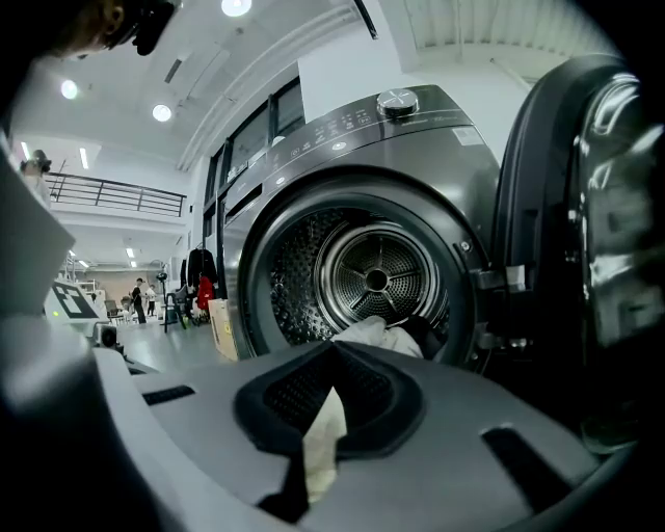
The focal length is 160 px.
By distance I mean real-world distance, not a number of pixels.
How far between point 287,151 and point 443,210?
29.3 centimetres

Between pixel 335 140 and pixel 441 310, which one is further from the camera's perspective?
pixel 441 310

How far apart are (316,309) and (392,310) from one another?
33.7cm

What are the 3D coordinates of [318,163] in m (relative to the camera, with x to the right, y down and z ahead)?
(-0.022, -0.162, 0.228)

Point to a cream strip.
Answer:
[323,442]

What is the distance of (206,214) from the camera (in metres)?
3.24

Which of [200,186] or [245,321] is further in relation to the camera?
[200,186]

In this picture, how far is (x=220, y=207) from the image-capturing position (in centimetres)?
284.5

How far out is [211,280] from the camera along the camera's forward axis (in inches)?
100.76

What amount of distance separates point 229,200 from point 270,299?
0.31 m

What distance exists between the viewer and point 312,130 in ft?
0.79

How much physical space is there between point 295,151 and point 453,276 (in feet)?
1.08

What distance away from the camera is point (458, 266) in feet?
0.53

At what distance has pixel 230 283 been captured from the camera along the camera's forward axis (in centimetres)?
35.7

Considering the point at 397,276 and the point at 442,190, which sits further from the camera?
the point at 397,276

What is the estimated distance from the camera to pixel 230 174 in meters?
2.54

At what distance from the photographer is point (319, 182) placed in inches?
9.70

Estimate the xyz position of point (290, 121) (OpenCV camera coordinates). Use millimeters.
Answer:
(-722, -2459, 2094)
